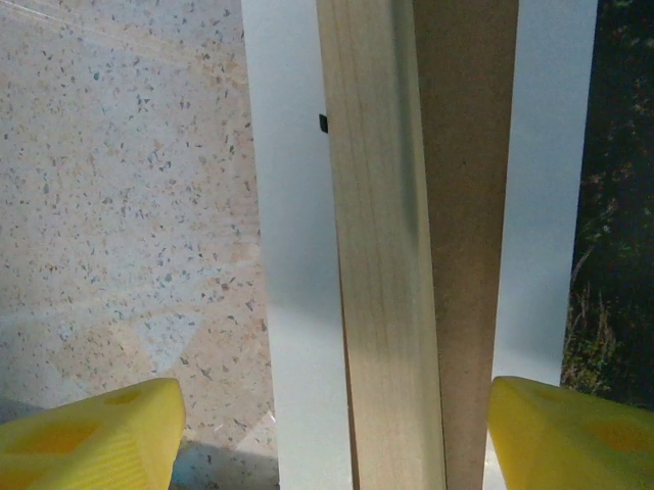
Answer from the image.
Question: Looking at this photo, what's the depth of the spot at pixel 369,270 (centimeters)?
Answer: ~9.9 cm.

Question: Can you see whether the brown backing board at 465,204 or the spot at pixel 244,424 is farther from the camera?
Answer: The spot at pixel 244,424.

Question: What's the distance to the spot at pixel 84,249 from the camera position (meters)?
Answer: ~0.183 m.

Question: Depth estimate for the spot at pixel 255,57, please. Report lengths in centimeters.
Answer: ~10.7 cm.

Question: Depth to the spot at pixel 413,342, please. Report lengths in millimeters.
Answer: ~96 mm.

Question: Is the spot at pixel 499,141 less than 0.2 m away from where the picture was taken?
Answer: Yes.

